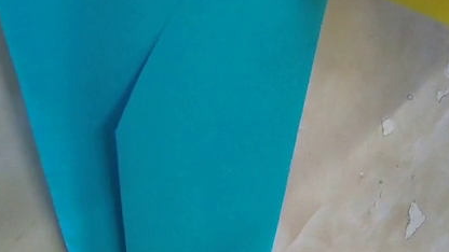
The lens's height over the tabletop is 6.7 cm.
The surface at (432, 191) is 0.0 cm above the tabletop.
